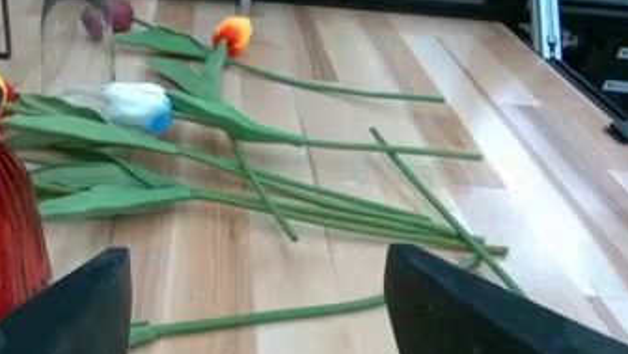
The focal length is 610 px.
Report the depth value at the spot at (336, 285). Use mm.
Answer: 321 mm or so.
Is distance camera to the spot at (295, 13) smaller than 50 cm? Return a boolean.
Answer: False
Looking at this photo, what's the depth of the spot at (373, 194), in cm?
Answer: Somewhere near 39.9 cm.
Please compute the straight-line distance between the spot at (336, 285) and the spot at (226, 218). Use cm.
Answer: They're about 7.6 cm apart.
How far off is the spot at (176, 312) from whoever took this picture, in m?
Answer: Its depth is about 0.283 m.
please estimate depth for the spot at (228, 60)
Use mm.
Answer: Its depth is about 533 mm.
